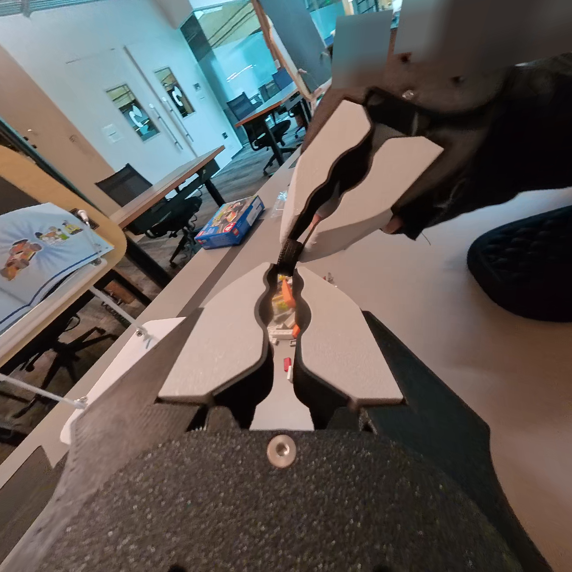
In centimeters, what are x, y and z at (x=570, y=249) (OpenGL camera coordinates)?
(25.7, 3.3, -21.7)

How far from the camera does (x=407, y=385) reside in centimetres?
6.7

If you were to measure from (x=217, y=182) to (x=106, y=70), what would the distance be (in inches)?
89.88

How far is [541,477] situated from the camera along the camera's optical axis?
0.150m

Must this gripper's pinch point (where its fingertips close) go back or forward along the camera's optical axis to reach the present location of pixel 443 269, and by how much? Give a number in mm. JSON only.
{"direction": "forward", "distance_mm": 142}

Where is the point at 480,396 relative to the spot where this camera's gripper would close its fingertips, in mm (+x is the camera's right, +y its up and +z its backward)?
(155, -97, -46)

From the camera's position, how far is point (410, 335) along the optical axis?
249 millimetres

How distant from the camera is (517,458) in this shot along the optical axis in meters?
0.159

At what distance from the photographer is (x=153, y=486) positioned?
0.144 feet

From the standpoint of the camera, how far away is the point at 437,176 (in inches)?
4.81

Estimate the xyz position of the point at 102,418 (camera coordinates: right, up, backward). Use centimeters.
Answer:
(-4.4, -3.2, -5.8)

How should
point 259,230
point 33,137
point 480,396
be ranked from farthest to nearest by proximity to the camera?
point 33,137 → point 259,230 → point 480,396

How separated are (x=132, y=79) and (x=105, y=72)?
41.5cm

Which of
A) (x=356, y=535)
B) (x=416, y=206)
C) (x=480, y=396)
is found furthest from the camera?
(x=480, y=396)

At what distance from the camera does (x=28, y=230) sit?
314mm

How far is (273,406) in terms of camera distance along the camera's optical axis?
26.2cm

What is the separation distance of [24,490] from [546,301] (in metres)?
0.660

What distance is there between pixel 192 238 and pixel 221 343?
2764 millimetres

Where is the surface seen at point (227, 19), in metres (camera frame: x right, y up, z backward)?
(-1.214, 5.532, -4.976)

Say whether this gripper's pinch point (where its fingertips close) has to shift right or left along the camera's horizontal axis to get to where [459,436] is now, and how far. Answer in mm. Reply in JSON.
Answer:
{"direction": "right", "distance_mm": 42}

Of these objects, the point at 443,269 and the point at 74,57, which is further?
the point at 74,57

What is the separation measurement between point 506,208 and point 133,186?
9.620ft

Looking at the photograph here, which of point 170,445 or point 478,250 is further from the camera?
point 478,250

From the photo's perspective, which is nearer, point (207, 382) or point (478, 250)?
point (207, 382)

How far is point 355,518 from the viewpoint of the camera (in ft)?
0.134

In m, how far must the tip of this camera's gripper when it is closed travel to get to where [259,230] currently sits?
0.484

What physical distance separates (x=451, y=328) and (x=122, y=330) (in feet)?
8.347
